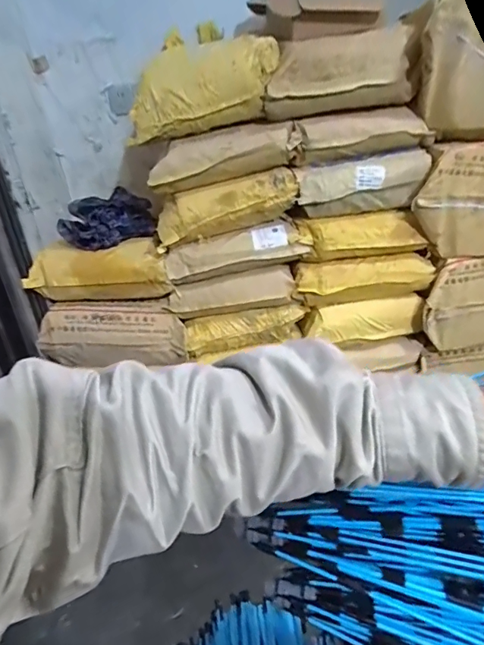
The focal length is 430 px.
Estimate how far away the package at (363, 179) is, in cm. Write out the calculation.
Opposite edges: (299, 196), (428, 174)
Real span ~ 36.7 cm
Apparent span = sqrt((428 - 299)**2 + (196 - 174)**2) = 131 px
Depth = focal length * real span / apparent span = 430 * 36.7 / 131 = 120.5 cm
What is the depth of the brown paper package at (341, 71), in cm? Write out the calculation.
Opposite edges: (266, 89), (418, 68)
Real span ~ 39.0 cm
Apparent span = sqrt((418 - 266)**2 + (89 - 68)**2) = 153 px
Depth = focal length * real span / apparent span = 430 * 39.0 / 153 = 109.6 cm
